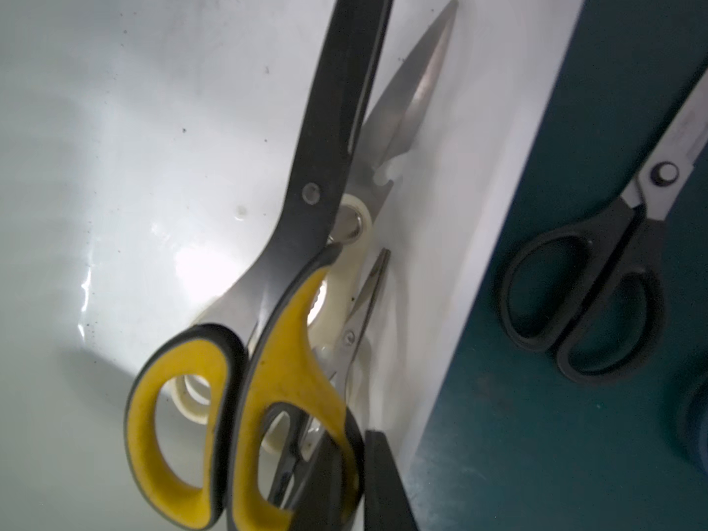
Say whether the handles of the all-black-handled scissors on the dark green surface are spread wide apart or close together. The handles are close together.
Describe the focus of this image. Soft and slightly blurry
How much distance separates the camera from the worktop at (550, 467) (cm)? Approx. 16.5 centimeters
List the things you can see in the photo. There are several pairs of scissors, including a yellow and black pair, a cream-handled pair and black-handled ones, along with a white container and a dark green surface.
